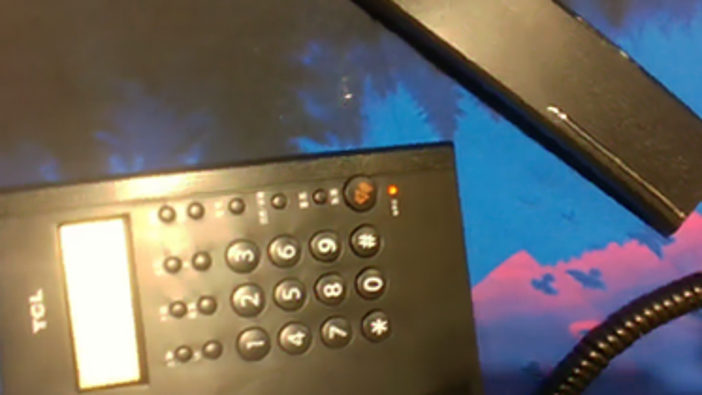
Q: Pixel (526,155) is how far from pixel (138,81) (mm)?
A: Around 113 mm.
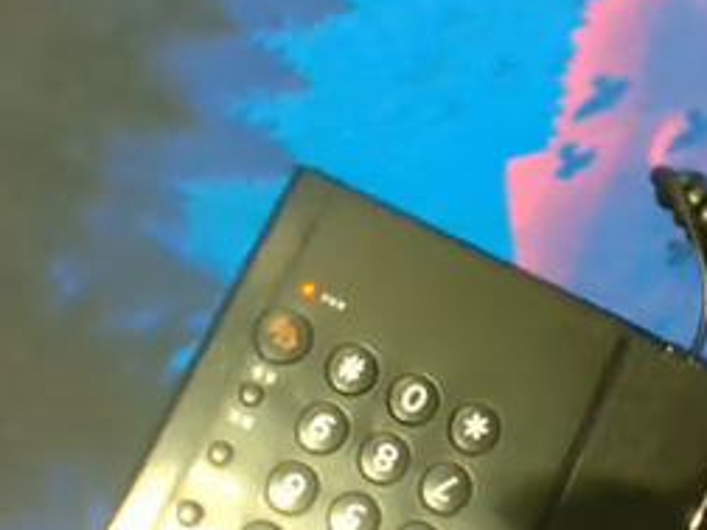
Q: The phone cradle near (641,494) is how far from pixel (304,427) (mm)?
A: Around 92 mm.
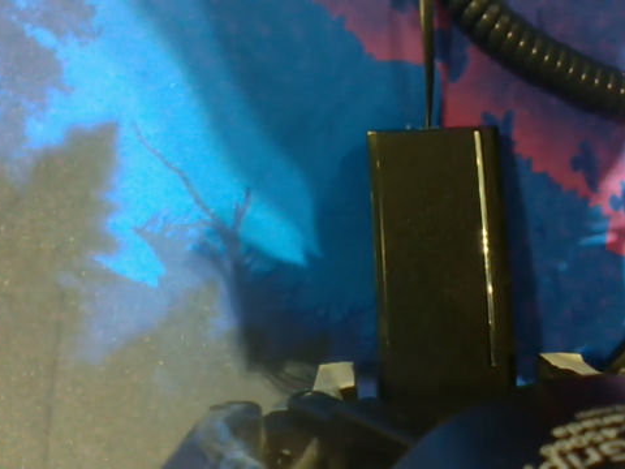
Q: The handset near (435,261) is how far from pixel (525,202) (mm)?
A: Around 49 mm.
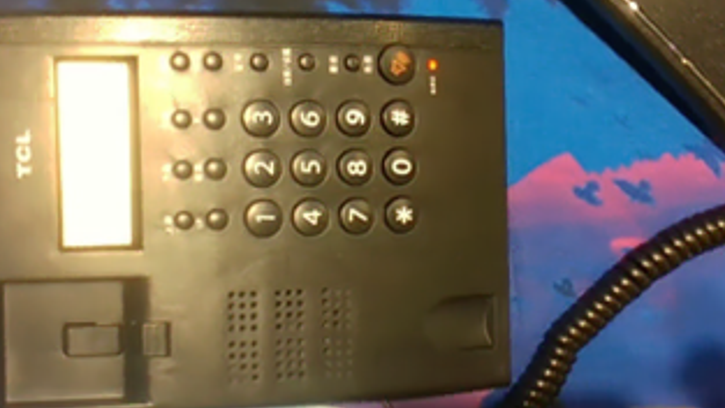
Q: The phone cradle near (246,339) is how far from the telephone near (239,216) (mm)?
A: Around 45 mm.
